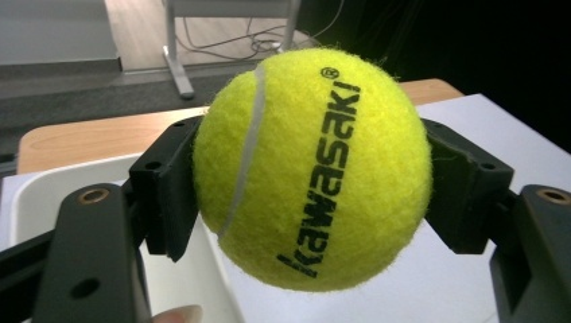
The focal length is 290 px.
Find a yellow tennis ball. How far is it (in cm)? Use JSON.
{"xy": [313, 164], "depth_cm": 6.8}
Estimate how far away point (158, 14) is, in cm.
215.2
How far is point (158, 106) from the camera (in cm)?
140.1
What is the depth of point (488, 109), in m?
0.591
